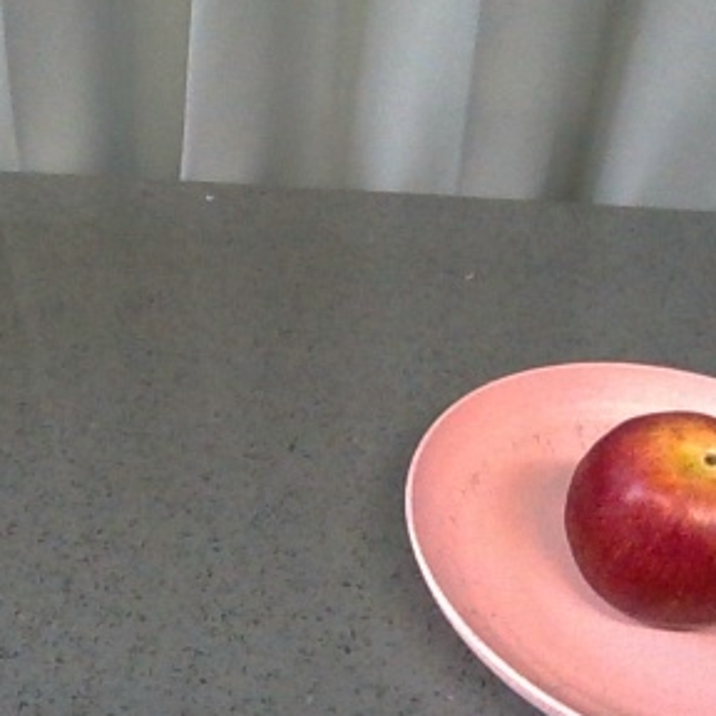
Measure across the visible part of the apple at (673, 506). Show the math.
Physical span ≈ 8.0 cm
Opposite edges: (636, 617), (704, 414)
Apparent span = sqrt((704 - 636)^2 + (617 - 414)^2) = 214 px
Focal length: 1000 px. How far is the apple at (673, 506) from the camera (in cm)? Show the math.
Distance = focal length * physical span / apparent span = 1000 * 8.0 / 214 = 37.4 cm
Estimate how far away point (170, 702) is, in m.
0.36
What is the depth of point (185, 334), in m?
0.57
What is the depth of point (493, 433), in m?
0.47
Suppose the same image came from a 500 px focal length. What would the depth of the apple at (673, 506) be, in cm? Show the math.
Distance = focal length * physical span / apparent span = 500 * 8.0 / 214 = 18.7 cm
